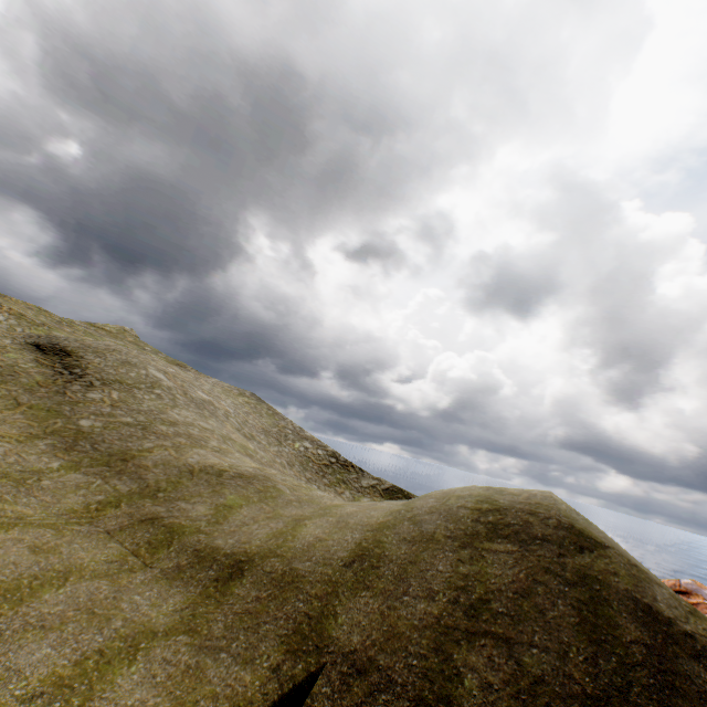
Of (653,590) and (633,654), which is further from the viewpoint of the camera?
(653,590)

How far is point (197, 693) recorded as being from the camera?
693 cm

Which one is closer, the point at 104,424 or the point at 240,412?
the point at 104,424

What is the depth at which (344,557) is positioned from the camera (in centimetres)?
1073

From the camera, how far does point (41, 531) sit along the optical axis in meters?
10.4

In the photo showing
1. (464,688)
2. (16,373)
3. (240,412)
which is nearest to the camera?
(464,688)

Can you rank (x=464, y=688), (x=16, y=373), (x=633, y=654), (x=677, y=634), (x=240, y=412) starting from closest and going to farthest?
(x=464, y=688), (x=633, y=654), (x=677, y=634), (x=16, y=373), (x=240, y=412)

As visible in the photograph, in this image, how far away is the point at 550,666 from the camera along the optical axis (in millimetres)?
7633

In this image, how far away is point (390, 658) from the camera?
7.80 metres

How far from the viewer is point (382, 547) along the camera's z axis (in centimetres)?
1112

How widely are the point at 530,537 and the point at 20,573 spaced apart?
1387 centimetres

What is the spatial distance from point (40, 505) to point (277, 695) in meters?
10.1

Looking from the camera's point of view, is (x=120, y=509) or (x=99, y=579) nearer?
(x=99, y=579)

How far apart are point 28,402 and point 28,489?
823 centimetres

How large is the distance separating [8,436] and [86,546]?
7998 millimetres

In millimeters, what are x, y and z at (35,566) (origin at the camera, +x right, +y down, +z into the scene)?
(-8128, 5442, 9047)

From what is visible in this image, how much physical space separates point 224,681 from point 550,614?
762 centimetres

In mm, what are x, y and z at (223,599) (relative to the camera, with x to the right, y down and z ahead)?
(-3442, 6519, 9375)

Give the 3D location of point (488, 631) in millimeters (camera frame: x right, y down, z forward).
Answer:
(3197, 6564, 8352)

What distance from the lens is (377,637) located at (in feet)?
27.0

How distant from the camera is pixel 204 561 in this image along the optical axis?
10734 mm

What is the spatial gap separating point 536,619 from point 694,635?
157 inches

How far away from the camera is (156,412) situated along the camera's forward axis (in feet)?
73.4
